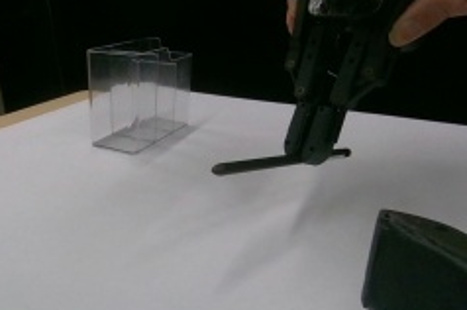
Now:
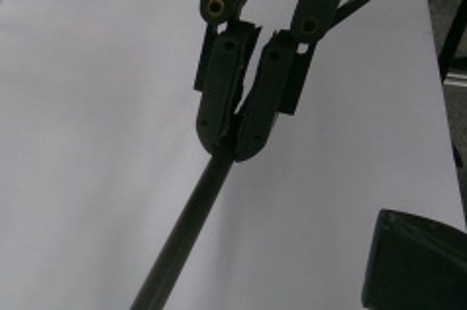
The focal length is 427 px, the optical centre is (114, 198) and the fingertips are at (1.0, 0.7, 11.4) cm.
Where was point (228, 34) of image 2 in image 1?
[304, 102]
